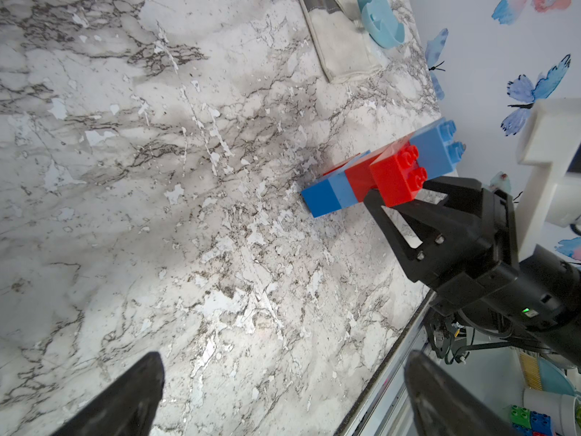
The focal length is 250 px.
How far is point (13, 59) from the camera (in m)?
0.149
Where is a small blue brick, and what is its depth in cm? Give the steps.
Location: (433, 140)
Edge pixels: (428, 124), (447, 172)
Size in pixels = sqrt((447 - 428)**2 + (172 - 124)**2) = 52 px
Actual size ~ 3.4 cm
Depth = focal length * actual size / size in pixels = 250 * 3.4 / 52 = 16.3 cm
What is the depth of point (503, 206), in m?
0.198
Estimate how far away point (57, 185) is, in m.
0.154
